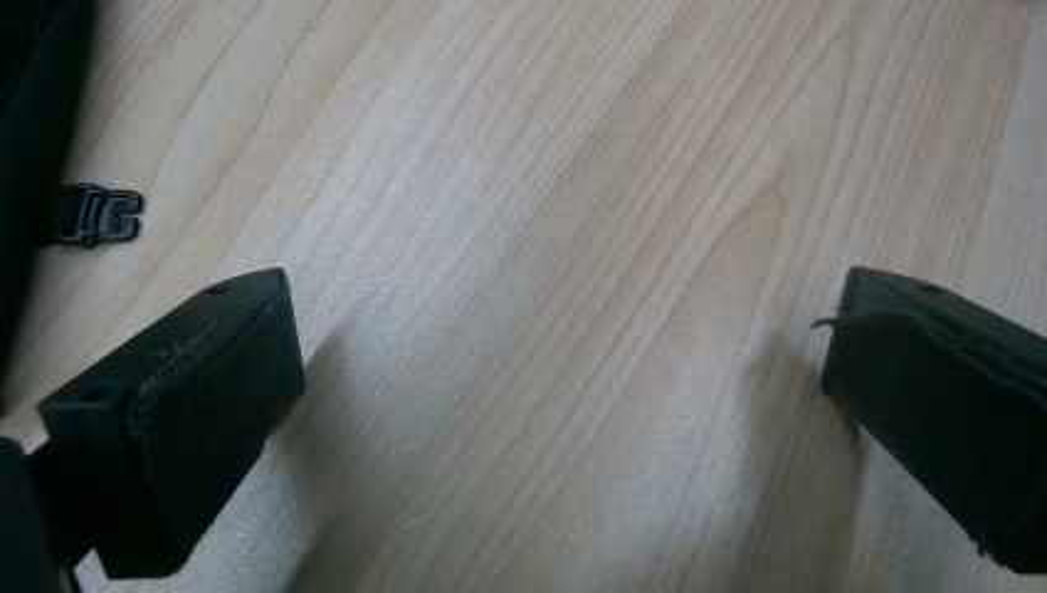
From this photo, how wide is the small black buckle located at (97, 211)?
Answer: Approx. 1.6cm
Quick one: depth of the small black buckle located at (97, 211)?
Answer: Approx. 10.6cm
